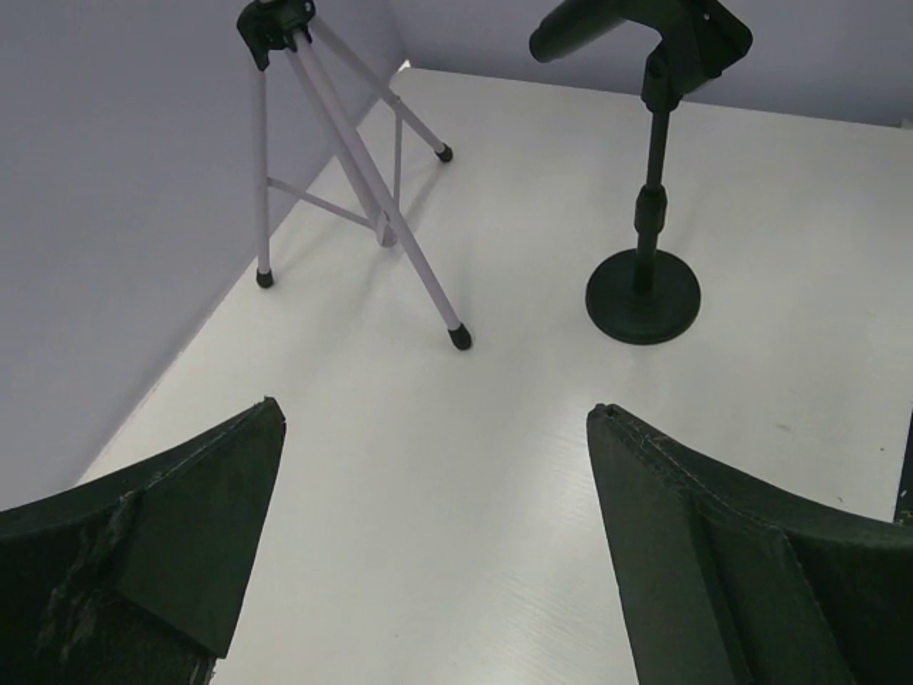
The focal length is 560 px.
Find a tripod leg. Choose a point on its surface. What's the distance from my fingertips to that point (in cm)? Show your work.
Where the fingertips would meet: at (436, 419), depth: about 14.9 cm
Tripod leg: at (311, 70), depth: about 43.6 cm
Ahead = object depth - fingertip depth = 43.6 - 14.9 = 28.7 cm
Right of the fingertips: about -11.0 cm
Down from the fingertips: about -23.7 cm
Straight-line distance = sqrt(ahead^2 + right^2 + down^2) = sqrt(28.7^2 + (-11.0)^2 + (-23.7)^2) = 38.8 cm
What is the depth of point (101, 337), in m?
0.576
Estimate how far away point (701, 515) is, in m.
0.082
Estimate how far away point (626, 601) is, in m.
0.119
